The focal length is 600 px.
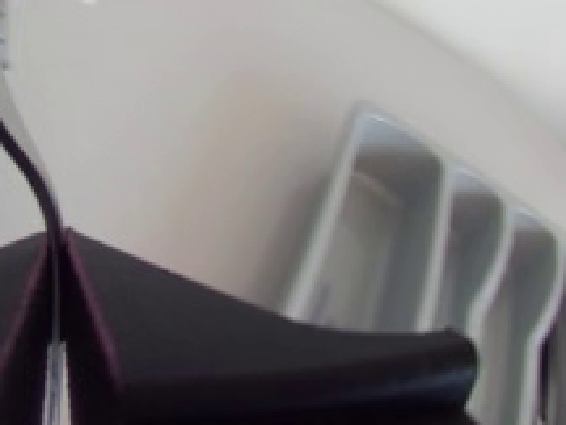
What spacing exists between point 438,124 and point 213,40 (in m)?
0.250

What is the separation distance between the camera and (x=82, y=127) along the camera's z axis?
38.8 centimetres

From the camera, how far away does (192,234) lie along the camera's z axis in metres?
0.381

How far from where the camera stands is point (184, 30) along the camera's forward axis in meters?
0.503

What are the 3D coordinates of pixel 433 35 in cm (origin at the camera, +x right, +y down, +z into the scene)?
(20.2, -20.8, 72.4)

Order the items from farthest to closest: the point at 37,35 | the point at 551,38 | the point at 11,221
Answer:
the point at 551,38 > the point at 37,35 > the point at 11,221

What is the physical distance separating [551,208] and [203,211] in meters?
0.414

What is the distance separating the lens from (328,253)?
0.425 m

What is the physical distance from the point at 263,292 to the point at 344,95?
0.239 meters

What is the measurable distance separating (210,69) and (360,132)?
0.460 ft

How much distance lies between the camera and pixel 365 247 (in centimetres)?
44.3

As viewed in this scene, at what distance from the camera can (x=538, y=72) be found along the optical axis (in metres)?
0.733

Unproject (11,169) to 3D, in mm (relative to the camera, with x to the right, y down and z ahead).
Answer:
(-167, -24, 342)

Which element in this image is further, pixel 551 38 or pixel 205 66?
pixel 551 38

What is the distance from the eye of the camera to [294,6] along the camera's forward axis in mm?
608

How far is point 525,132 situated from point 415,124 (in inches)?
7.85

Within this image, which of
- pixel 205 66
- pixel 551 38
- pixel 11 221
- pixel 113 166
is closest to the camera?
pixel 11 221

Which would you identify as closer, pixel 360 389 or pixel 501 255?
pixel 360 389

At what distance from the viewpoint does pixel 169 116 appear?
0.432 meters

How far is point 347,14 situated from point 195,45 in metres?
0.231

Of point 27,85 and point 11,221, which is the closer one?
point 11,221

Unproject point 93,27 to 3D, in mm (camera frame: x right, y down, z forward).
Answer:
(-152, -151, 450)

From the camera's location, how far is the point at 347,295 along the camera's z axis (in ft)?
1.350
